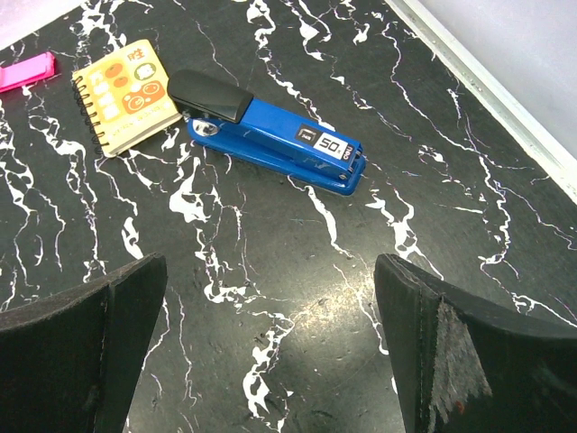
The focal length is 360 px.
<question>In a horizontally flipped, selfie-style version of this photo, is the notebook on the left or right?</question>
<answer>right</answer>
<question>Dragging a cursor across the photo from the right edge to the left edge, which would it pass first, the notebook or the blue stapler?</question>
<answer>the blue stapler</answer>
